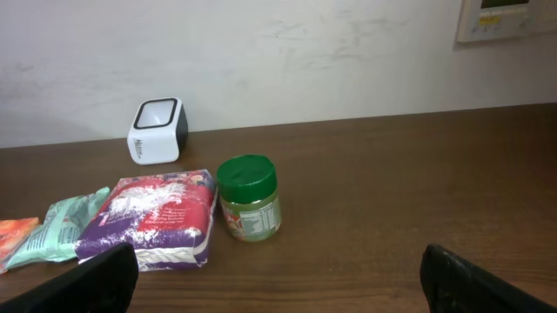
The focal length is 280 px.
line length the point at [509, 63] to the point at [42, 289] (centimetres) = 75.1
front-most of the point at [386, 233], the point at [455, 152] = point at [386, 233]
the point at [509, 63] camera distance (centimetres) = 56.0
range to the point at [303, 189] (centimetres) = 41.3
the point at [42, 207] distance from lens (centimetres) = 44.2
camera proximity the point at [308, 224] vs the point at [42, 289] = point at [42, 289]
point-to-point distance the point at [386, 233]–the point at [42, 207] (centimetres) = 51.1
